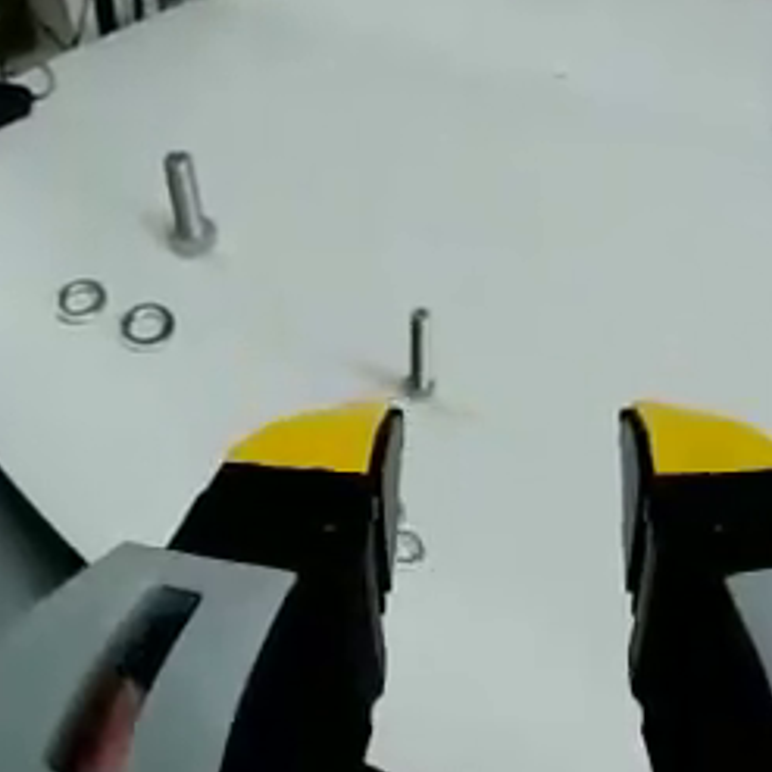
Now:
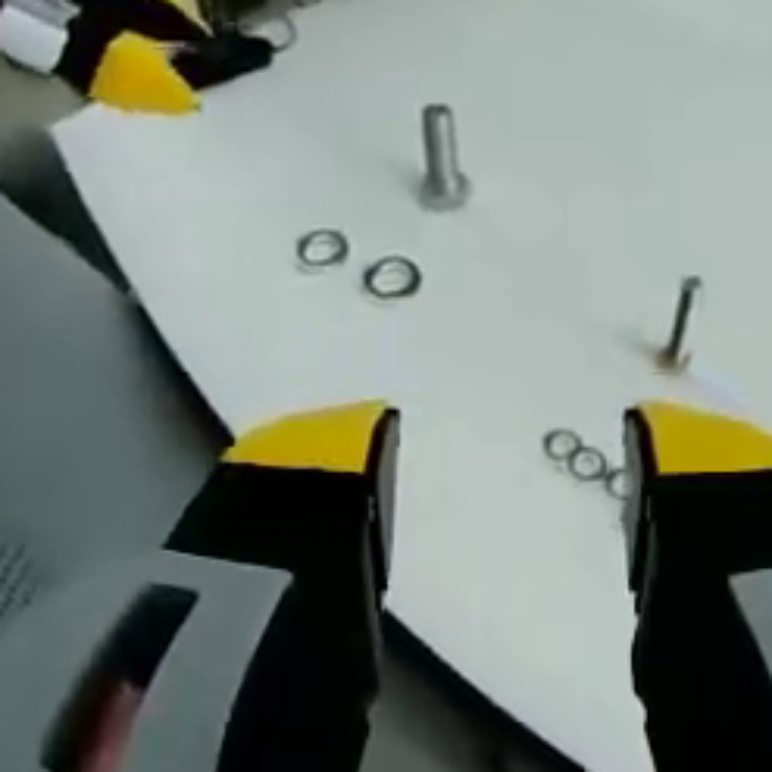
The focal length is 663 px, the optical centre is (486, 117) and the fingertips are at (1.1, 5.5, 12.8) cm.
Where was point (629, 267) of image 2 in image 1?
[372, 300]
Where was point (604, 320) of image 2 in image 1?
[349, 354]
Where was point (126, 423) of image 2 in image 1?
out of view
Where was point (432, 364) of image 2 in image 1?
[190, 408]
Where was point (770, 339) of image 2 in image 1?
[515, 359]
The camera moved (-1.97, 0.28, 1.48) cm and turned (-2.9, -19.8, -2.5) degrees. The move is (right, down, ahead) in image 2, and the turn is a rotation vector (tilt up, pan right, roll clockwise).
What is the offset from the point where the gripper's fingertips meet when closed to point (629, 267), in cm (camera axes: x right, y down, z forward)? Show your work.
Same point in image 1: (372, 300)
Lens distortion: too large to triangulate
Estimated depth ≈ 36.6 cm
Right of the camera ≈ 8.2 cm
Down from the camera ≈ 8.6 cm
Offset = (right, down, depth) - fingertips = (8.2, 8.6, 36.6) - (1.1, 5.5, 12.8) = (7.1, 3.1, 23.8) cm
Between the fingers? no
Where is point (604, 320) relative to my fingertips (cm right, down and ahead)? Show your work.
Same point in image 1: (349, 354)
Lens distortion: too large to triangulate
Estimated depth ≈ 33.3 cm
Right of the camera ≈ 6.2 cm
Down from the camera ≈ 10.7 cm
Offset = (right, down, depth) - fingertips = (6.2, 10.7, 33.3) - (1.1, 5.5, 12.8) = (5.1, 5.2, 20.5) cm
Between the fingers? no
